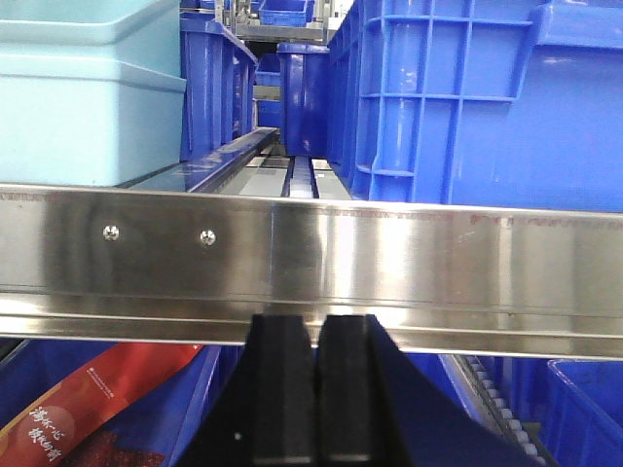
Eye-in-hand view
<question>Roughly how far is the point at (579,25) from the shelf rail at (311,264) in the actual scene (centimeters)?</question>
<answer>21.6 cm</answer>
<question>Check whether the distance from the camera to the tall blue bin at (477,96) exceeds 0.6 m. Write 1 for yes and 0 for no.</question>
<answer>0</answer>
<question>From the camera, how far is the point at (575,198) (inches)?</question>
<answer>13.6 in</answer>
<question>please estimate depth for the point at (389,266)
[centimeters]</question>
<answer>29.4 cm</answer>
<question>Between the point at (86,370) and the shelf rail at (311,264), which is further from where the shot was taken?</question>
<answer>The point at (86,370)</answer>
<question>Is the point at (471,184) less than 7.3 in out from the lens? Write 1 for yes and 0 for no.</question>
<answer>0</answer>
